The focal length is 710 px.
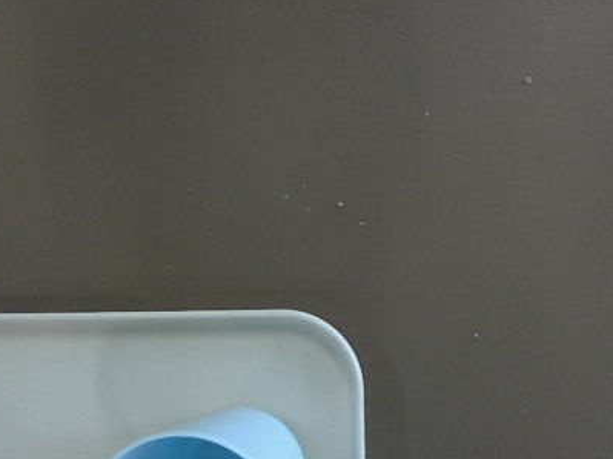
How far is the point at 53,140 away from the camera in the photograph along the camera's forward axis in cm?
34.0

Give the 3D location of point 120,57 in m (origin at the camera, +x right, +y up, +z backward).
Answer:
(-0.086, 0.080, -0.335)

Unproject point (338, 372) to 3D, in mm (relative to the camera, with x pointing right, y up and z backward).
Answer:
(14, -63, -311)

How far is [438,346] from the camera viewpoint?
0.307 meters

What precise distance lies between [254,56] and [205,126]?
0.127ft

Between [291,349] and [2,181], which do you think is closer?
[291,349]

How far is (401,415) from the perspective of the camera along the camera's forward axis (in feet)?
1.014

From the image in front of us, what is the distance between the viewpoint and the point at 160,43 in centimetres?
33.2

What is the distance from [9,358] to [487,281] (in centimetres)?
22.6

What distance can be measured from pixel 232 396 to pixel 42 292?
105 millimetres

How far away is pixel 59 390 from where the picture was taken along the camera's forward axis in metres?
0.336

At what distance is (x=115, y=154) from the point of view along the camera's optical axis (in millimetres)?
335

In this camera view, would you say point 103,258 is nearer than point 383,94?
No

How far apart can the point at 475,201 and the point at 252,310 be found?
109 millimetres

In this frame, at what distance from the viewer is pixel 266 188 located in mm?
322

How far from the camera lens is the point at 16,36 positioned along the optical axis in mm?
345

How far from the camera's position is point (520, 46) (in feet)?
0.998

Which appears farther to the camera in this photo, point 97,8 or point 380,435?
point 97,8

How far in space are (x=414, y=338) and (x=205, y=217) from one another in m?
0.109

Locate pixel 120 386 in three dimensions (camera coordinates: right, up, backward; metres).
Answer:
(-0.087, -0.073, -0.330)

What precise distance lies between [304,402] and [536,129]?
0.156 meters
